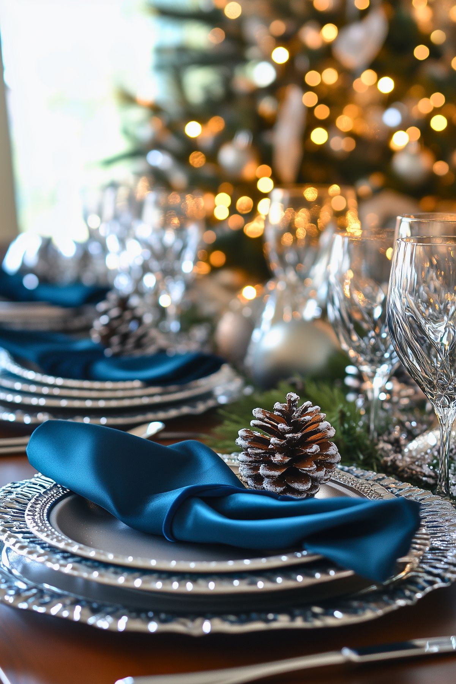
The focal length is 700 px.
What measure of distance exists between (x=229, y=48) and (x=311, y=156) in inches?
21.5

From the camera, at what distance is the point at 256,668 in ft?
1.00

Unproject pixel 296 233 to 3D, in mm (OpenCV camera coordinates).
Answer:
(85, -135, 873)

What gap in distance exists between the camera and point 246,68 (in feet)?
8.68

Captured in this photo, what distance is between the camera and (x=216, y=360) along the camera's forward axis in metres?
0.76

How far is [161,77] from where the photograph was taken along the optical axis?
3062mm

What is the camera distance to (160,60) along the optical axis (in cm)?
283

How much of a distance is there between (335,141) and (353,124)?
0.09 meters

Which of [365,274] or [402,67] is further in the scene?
[402,67]

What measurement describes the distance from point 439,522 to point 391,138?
2099mm

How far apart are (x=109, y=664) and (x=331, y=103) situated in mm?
2278

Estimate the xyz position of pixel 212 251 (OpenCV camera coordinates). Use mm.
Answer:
(-59, -343, 2678)

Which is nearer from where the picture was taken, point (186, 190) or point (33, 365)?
point (33, 365)

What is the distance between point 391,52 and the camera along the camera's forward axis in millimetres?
2264

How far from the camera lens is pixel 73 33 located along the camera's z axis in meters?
3.65

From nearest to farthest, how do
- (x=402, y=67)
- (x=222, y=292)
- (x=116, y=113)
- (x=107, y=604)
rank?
1. (x=107, y=604)
2. (x=222, y=292)
3. (x=402, y=67)
4. (x=116, y=113)

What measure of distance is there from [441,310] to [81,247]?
3.86 feet

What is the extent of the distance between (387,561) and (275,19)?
2313 millimetres

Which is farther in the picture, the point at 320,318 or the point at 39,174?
the point at 39,174

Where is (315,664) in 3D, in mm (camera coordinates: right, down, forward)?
(38, 140, 306)

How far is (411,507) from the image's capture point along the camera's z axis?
0.35m

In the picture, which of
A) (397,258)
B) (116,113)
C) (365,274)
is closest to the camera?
(397,258)

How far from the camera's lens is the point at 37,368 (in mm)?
851
